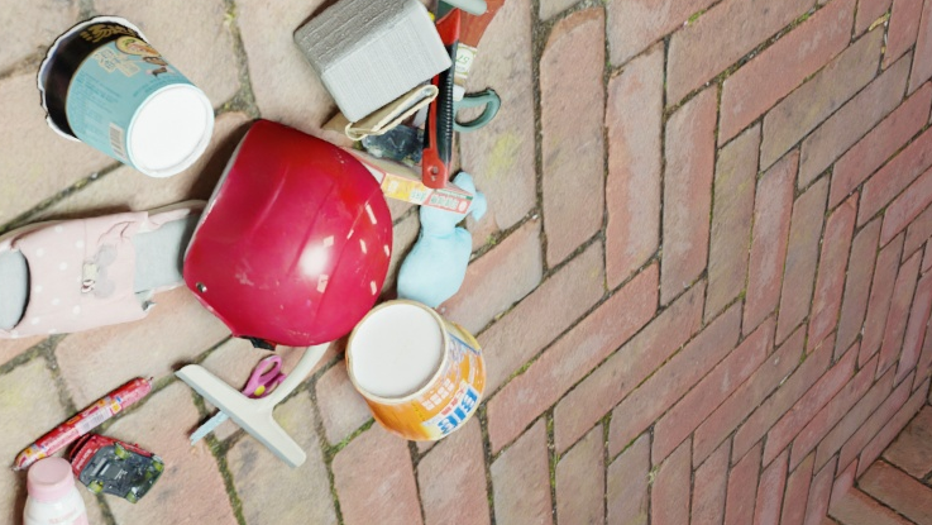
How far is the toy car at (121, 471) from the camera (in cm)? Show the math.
Edge pixels: (68, 452), (158, 478)
Real size ≈ 9.3 cm
Apparent size = √((158 − 68)² + (478 − 452)²) = 94 px
Focal length ≈ 1160 px
Distance = focal length × real size ÷ apparent size = 1160 × 9.3 ÷ 94 = 114.8 cm
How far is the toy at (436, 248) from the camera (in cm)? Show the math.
Edge pixels: (465, 171), (421, 302)
Real size ≈ 16.3 cm
Apparent size = √((465 − 421)² + (302 − 171)²) = 138 px
Distance = focal length × real size ÷ apparent size = 1160 × 16.3 ÷ 138 = 137.0 cm
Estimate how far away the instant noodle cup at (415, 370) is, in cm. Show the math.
Edge pixels: (411, 300), (411, 440)
Real size ≈ 16.0 cm
Apparent size = 440 − 300 = 140 px
Distance = focal length × real size ÷ apparent size = 1160 × 16.0 ÷ 140 = 132.6 cm
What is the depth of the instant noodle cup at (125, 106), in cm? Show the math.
Edge pixels: (55, 39), (189, 167)
Real size ≈ 14.9 cm
Apparent size = √((189 − 55)² + (167 − 39)²) = 185 px
Distance = focal length × real size ÷ apparent size = 1160 × 14.9 ÷ 185 = 93.4 cm
